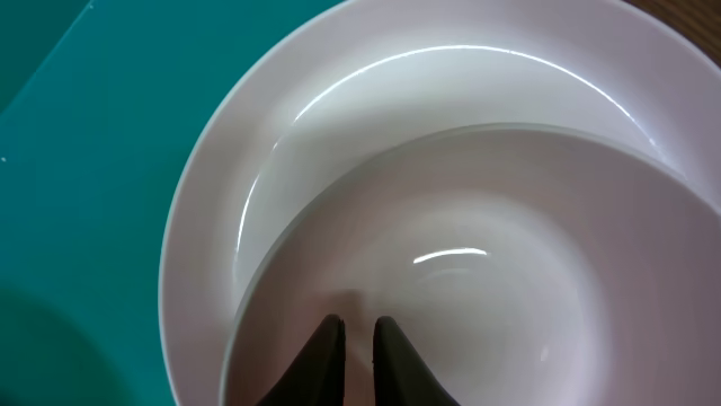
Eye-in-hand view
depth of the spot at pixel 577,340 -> 123 mm
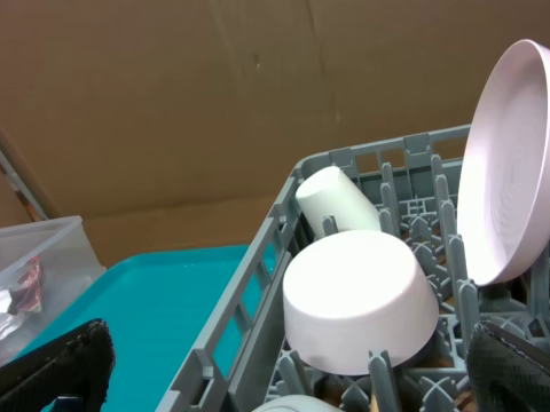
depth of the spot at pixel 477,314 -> 216 mm
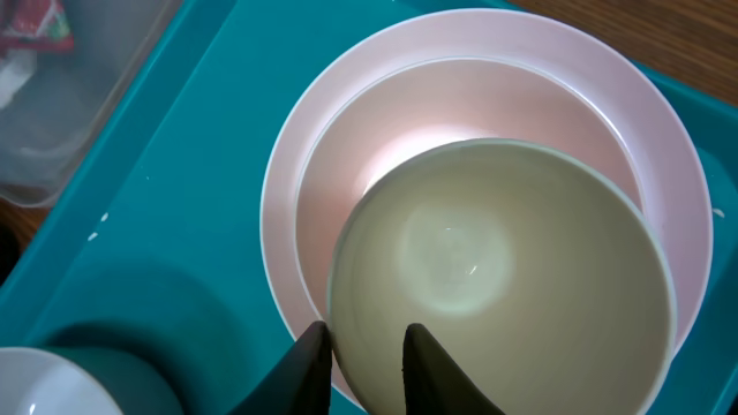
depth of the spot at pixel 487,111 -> 178 mm
